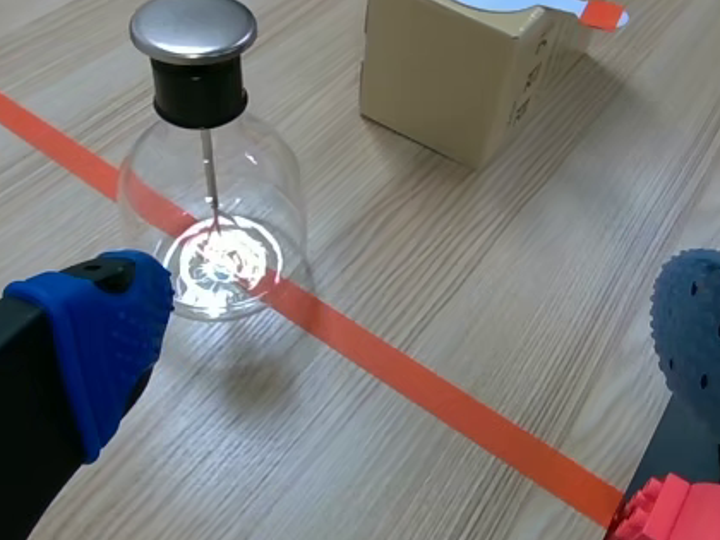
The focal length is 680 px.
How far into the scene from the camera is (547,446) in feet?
1.069

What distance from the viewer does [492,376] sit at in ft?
1.141

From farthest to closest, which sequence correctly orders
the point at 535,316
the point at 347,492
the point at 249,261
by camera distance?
1. the point at 535,316
2. the point at 249,261
3. the point at 347,492

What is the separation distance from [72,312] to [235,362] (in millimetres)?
263

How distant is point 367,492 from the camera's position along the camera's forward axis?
30.8 cm

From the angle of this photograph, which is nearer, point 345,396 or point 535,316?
point 345,396

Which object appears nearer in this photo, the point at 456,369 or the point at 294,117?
the point at 456,369

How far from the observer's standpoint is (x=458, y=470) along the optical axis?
317 mm

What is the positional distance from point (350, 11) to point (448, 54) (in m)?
0.191

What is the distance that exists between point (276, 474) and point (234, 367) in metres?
0.060

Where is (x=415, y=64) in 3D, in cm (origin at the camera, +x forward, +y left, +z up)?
(41.1, -3.4, 12.6)

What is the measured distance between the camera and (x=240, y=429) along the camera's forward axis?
0.323 m

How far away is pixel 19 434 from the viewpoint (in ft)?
0.268

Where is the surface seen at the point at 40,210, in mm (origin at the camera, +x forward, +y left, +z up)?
(402, 192, 36)

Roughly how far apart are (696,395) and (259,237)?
0.803 feet

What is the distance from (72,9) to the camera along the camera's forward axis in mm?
536

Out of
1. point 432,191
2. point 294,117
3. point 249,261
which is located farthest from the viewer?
point 294,117

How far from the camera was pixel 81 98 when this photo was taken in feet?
1.531

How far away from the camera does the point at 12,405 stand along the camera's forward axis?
0.080 metres

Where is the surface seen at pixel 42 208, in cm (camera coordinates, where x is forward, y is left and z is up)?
(40.3, 19.1, 3.7)

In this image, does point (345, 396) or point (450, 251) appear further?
point (450, 251)

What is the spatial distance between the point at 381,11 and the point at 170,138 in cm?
17.3

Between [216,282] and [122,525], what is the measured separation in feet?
0.384
